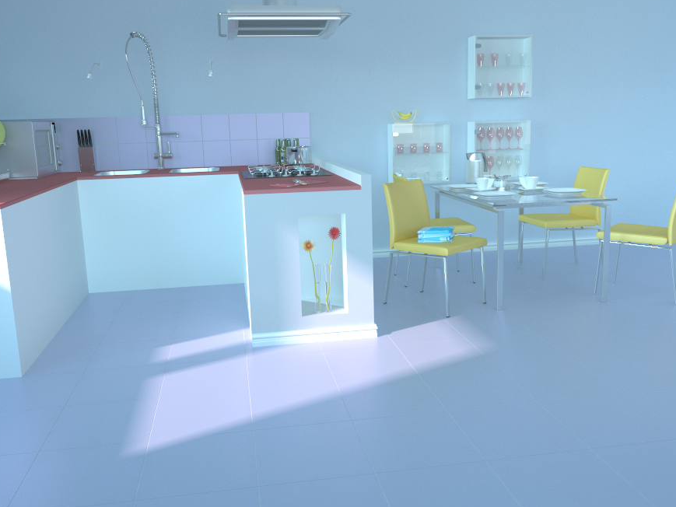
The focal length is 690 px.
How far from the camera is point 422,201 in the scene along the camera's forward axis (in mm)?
4091

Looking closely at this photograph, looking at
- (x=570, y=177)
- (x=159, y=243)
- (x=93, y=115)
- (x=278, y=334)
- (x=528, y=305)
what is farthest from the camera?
(x=570, y=177)

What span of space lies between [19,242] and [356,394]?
1.66m

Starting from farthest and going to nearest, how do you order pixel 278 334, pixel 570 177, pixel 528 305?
1. pixel 570 177
2. pixel 528 305
3. pixel 278 334

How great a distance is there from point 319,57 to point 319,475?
3.64 m

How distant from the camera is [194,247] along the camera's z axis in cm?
456

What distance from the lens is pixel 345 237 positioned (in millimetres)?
3308

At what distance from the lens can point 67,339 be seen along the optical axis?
139 inches

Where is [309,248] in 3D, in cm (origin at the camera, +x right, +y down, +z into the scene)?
(-13, -2, 332)

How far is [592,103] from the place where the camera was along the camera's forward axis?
5453 millimetres

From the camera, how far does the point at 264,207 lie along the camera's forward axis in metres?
3.21

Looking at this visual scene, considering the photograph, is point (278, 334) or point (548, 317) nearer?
point (278, 334)

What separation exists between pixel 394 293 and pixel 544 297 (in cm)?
89

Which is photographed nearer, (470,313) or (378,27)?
(470,313)

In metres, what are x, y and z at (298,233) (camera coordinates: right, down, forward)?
(-0.19, -0.09, 3.26)

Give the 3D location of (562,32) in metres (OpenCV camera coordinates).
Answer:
(1.73, -1.70, 5.31)

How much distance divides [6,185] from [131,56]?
1455 millimetres

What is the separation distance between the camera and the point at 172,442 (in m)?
2.34

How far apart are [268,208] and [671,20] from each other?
4.04 m

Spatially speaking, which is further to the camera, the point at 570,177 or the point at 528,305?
the point at 570,177

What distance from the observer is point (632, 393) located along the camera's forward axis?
261 centimetres

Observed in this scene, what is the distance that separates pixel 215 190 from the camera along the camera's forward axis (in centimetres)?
451

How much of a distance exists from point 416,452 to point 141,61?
12.1ft
